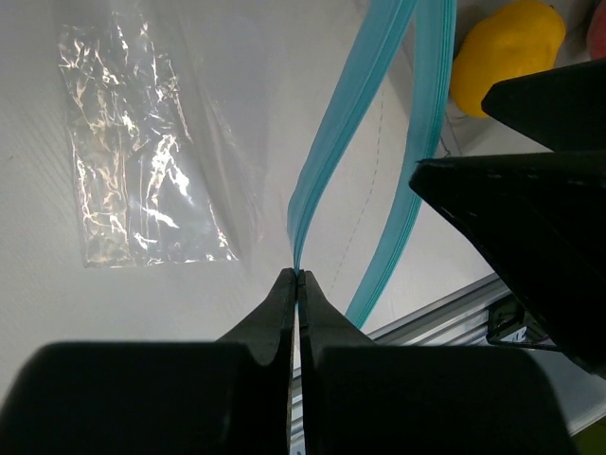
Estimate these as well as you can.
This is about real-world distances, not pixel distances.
Input: How much distance lies between point [582, 403] and point [330, 220], point to point? Use a full sentence.
Output: The distance separating point [582, 403] and point [330, 220] is roughly 79.5 cm.
Input: From the camera, how far is point [60, 306]? Use a full sentence.
Output: From the viewpoint of this photo, point [60, 306] is 28.4 cm away.
Input: Depth reading at point [15, 228]? Use a full sentence.
Output: Along the camera's viewing axis, point [15, 228] is 25.0 cm out.
Input: I want to know how far point [330, 220] is from the camera. Use a full sentence.
Output: The range from the camera to point [330, 220] is 34.2 cm.
